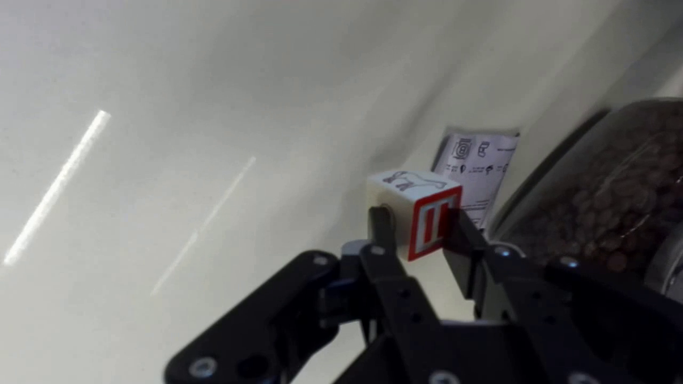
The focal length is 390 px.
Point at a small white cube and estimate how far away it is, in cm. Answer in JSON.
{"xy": [418, 193], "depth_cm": 15.9}
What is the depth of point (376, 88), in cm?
18.3
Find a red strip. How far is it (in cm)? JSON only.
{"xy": [430, 212], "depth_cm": 16.1}
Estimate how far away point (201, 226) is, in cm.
18.0
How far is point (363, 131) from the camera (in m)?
0.19
